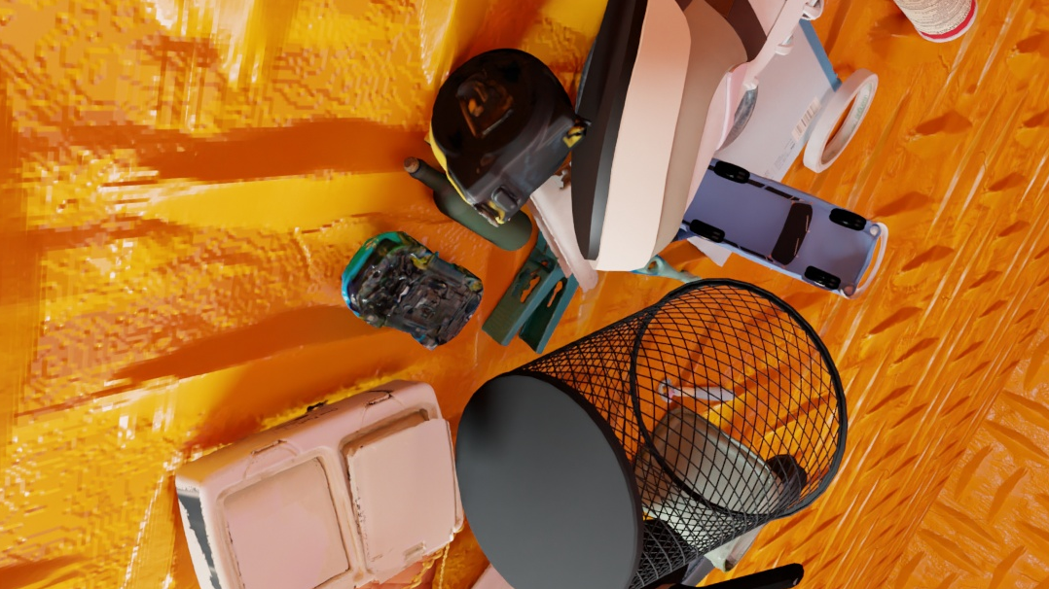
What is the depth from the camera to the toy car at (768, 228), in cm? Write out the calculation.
Opposite edges: (694, 197), (880, 260)
True span across the view: about 13.4 cm
Span in pixels = sqrt((880 - 694)^2 + (260 - 197)^2) = 196 px
Focal length: about 890 px
Distance from the camera = focal length * true span / span in pixels = 890 * 13.4 / 196 = 60.8 cm
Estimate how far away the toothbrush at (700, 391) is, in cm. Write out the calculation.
Opposite edges: (657, 387), (734, 398)
True span across the view: about 7.4 cm
Span in pixels = sqrt((734 - 657)^2 + (398 - 387)^2) = 78 px
Distance from the camera = focal length * true span / span in pixels = 890 * 7.4 / 78 = 84.4 cm
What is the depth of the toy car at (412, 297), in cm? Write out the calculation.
Opposite edges: (352, 257), (465, 324)
True span across the view: about 6.9 cm
Span in pixels = sqrt((465 - 352)^2 + (324 - 257)^2) = 131 px
Distance from the camera = focal length * true span / span in pixels = 890 * 6.9 / 131 = 46.9 cm
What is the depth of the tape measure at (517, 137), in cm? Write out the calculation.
Opposite edges: (552, 72), (450, 181)
True span across the view: about 7.1 cm
Span in pixels = sqrt((552 - 450)^2 + (181 - 72)^2) = 149 px
Distance from the camera = focal length * true span / span in pixels = 890 * 7.1 / 149 = 42.4 cm
